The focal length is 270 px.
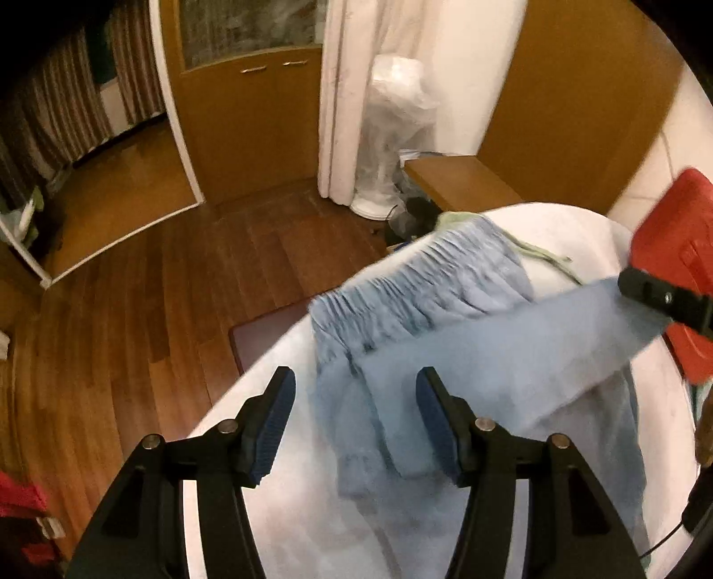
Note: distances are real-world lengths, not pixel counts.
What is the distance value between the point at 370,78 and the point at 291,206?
795 mm

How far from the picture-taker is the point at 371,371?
0.582ft

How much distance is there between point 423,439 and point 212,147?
1.383 m

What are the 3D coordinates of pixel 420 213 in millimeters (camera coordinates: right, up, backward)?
(269, 374, -1078)

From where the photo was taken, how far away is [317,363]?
0.649 ft

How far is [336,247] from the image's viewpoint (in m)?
1.266

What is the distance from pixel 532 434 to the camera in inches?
6.49

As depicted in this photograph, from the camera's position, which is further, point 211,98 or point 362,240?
point 362,240

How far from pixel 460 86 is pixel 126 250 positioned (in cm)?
192.3

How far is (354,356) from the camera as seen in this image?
0.190 meters

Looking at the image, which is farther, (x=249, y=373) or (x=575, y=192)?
(x=575, y=192)

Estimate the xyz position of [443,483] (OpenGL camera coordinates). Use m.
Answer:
(0.062, -0.129, -0.158)

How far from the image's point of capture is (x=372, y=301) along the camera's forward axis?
19.9 cm

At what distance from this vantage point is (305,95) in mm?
960

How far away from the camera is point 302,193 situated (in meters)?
1.450

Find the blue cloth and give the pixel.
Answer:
(450, 356)

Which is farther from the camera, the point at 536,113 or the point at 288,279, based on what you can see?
the point at 288,279

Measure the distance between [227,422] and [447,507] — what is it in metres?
0.171
